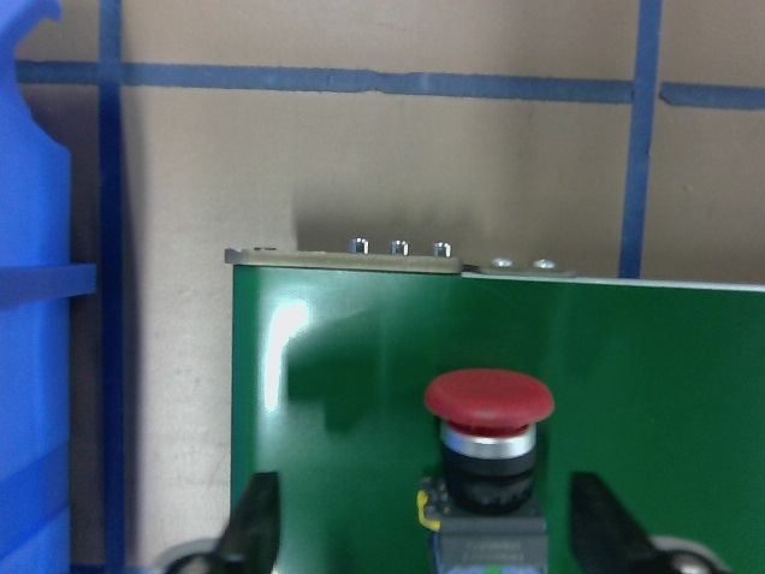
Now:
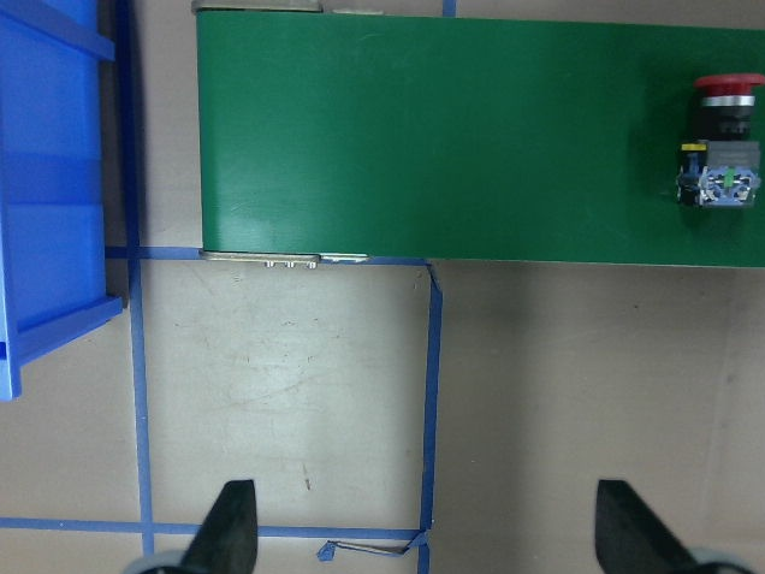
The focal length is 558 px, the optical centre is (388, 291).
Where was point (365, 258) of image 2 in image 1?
out of view
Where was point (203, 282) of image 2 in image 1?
out of view
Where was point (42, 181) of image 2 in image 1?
out of view
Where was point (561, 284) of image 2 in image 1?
out of view
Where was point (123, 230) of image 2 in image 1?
[99, 540]
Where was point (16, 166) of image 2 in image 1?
out of view
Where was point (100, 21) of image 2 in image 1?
[77, 226]
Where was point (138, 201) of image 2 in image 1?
[126, 497]
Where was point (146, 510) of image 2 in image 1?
out of view
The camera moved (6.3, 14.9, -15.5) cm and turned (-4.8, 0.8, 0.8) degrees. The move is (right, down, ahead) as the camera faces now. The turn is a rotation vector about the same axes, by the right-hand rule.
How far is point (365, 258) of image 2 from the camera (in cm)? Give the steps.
Match in image 1: out of view, so can't triangulate
Depth ≈ 37.2 cm
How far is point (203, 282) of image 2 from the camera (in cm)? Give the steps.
Match in image 1: out of view, so can't triangulate
Depth ≈ 44.4 cm
